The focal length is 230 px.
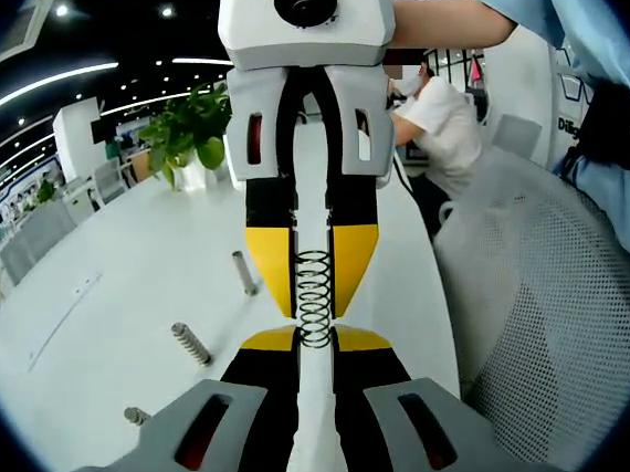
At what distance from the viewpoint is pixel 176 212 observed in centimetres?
51.0

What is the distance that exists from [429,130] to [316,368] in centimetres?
82.0

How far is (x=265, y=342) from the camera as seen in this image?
0.090 m

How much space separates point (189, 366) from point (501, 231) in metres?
0.341

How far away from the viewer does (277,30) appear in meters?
0.068

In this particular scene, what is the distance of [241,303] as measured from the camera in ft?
0.835

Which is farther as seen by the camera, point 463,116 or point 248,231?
point 463,116

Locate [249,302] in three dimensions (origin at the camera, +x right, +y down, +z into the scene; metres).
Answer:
(-0.075, 0.077, 0.254)

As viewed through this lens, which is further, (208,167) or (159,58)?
(159,58)

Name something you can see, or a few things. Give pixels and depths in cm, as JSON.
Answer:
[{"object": "seated spring", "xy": [191, 343], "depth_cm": 16.9}]

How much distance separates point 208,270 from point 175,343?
127 mm

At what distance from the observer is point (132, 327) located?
0.218m

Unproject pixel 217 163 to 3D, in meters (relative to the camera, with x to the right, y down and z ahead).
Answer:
(-0.256, -0.189, 0.555)

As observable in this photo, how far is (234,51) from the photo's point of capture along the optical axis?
75 millimetres

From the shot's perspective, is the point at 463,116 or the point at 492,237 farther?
the point at 463,116

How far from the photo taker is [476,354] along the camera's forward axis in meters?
0.168

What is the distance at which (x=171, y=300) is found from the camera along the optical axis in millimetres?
262

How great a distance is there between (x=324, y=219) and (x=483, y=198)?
0.829ft
